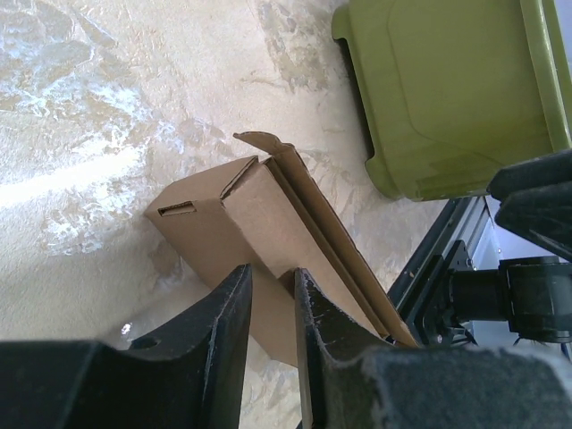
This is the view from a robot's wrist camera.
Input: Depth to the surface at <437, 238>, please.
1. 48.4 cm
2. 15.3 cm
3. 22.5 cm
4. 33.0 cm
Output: 1
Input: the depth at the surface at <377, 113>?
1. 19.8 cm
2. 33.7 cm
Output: 2
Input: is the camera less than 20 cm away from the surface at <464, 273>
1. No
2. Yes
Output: 1
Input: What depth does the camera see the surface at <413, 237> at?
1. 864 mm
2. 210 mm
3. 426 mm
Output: 3
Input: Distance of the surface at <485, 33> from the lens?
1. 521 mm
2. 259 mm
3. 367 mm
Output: 2
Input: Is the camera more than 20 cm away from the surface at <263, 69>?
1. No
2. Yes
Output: 2
